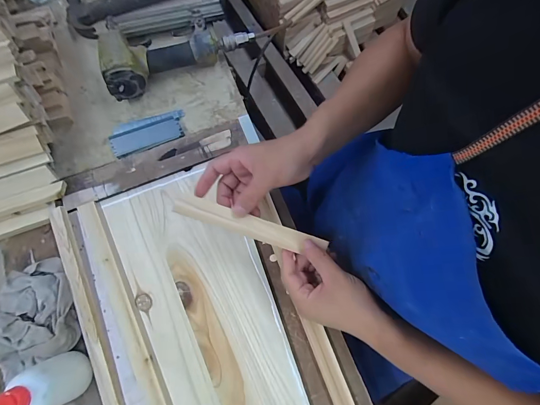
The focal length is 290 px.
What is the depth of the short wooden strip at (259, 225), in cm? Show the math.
Opposite edges: (176, 198), (323, 249)
True span ≈ 19.9 cm
Apparent span = √((323 − 176)² + (249 − 198)²) = 156 px
Distance = focal length × true span ÷ apparent span = 290 × 19.9 ÷ 156 = 37.0 cm
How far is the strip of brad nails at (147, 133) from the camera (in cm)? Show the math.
Opposite edges: (109, 140), (183, 117)
True span ≈ 13.5 cm
Apparent span = √((183 − 109)² + (140 − 117)²) = 77 px
Distance = focal length × true span ÷ apparent span = 290 × 13.5 ÷ 77 = 50.8 cm
